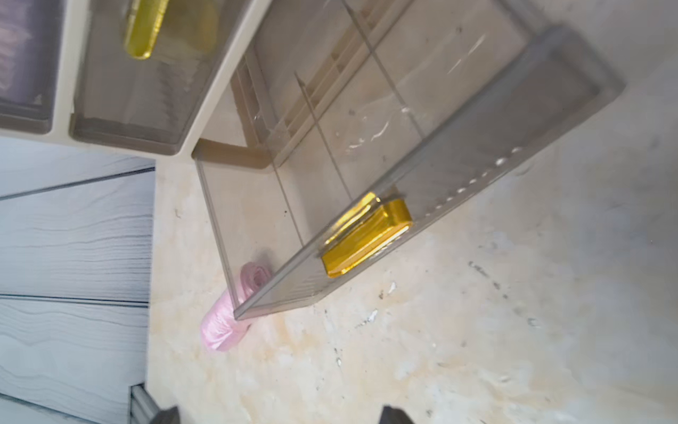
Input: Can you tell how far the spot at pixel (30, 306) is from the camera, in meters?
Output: 0.472 m.
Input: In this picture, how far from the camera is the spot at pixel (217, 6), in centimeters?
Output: 16.4 cm.
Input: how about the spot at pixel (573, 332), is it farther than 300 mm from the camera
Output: No.
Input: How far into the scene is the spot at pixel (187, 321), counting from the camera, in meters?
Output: 0.401 m.
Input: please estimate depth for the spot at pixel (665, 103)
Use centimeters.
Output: 13.1 cm.
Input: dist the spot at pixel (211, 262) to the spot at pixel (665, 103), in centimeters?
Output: 34.2 cm.
